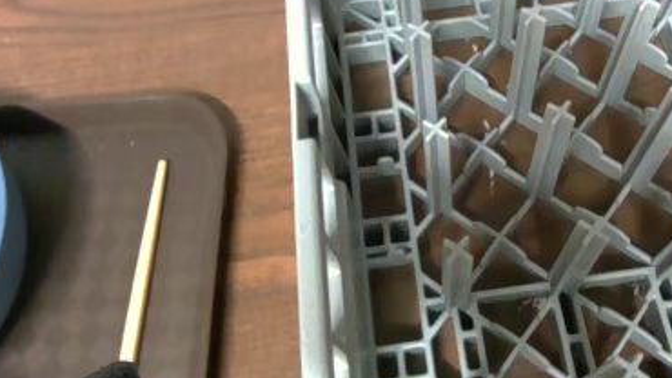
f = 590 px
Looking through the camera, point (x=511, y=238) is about 301 mm away.
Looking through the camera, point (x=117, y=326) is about 327 mm away.
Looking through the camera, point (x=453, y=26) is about 357 mm away.
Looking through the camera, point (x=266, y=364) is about 303 mm away.
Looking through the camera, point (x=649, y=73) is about 328 mm away.
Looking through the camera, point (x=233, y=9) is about 414 mm away.
